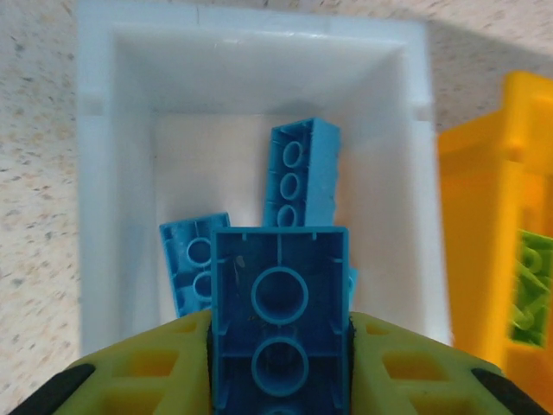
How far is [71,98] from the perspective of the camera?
6.79 inches

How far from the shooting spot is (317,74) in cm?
14.4

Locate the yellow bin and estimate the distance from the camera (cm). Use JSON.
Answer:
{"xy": [484, 225], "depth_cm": 13.4}

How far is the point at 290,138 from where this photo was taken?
0.169 meters

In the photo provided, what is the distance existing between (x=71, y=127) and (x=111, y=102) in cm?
8.3

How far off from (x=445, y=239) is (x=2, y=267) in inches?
8.41

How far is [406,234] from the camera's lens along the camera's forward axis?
0.406 feet

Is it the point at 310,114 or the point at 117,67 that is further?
the point at 310,114

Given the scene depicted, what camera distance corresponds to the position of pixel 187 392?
5.4 cm

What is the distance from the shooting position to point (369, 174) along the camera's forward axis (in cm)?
15.0

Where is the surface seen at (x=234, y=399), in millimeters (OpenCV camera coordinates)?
(-9, 44, 76)

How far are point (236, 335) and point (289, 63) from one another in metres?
0.106

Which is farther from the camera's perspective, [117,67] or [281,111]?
[281,111]

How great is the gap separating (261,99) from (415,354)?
136 millimetres

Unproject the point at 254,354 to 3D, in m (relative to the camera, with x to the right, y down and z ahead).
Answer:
(-0.005, 0.033, 0.074)

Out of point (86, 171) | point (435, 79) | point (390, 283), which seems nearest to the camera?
point (86, 171)

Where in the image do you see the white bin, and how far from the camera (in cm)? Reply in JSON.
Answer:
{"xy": [113, 173], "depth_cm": 10.8}

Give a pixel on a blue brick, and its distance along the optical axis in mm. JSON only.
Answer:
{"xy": [278, 295], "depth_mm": 81}

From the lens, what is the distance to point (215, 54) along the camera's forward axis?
128 millimetres

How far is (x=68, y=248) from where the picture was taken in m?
0.167
